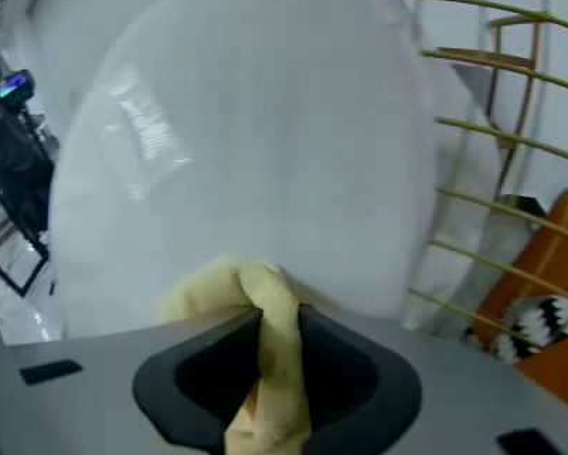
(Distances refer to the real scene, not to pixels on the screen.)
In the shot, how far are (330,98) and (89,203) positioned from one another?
0.768 feet

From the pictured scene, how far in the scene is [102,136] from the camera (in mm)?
149

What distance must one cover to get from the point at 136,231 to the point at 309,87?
173 millimetres

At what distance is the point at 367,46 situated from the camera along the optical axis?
10.0 cm

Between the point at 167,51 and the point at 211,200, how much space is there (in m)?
0.123

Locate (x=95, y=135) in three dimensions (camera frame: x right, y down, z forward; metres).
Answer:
(-0.177, -0.081, 0.150)

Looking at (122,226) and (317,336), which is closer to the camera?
(317,336)

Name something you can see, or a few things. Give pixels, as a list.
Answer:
- pale yellow cloth (267, 410)

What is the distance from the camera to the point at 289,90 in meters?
0.117

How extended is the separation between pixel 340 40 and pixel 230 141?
0.317 ft

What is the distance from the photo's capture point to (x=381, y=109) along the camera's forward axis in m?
0.117

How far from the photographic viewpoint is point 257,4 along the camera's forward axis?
99 mm

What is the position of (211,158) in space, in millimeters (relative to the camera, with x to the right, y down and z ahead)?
(-51, -48, 139)

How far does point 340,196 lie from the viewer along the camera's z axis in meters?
0.135

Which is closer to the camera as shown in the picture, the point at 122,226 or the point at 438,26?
the point at 438,26

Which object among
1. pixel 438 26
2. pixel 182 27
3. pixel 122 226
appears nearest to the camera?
pixel 438 26

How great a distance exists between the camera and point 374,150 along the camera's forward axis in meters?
0.126

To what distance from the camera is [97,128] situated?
14.7 centimetres
